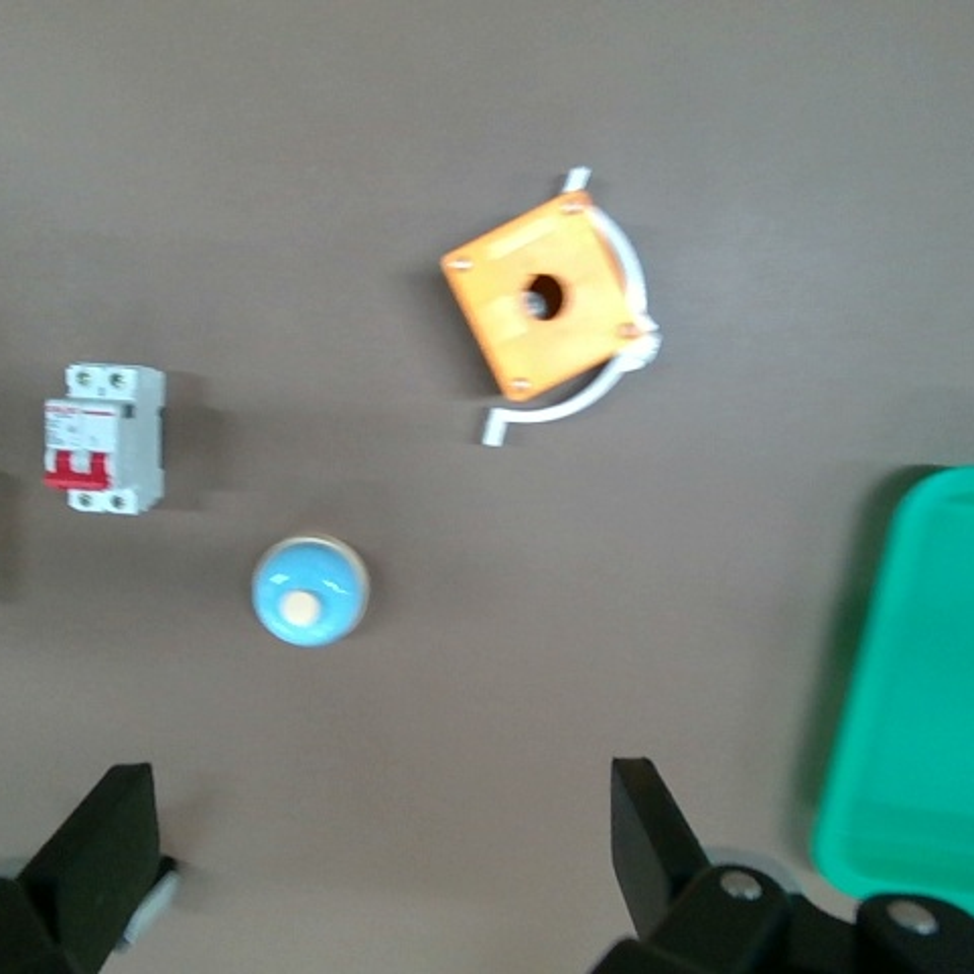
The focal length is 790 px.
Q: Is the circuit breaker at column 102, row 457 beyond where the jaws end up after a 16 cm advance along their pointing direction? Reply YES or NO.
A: YES
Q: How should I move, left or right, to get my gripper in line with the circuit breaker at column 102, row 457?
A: left
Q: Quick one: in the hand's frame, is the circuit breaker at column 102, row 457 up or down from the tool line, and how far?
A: up by 4.9 cm
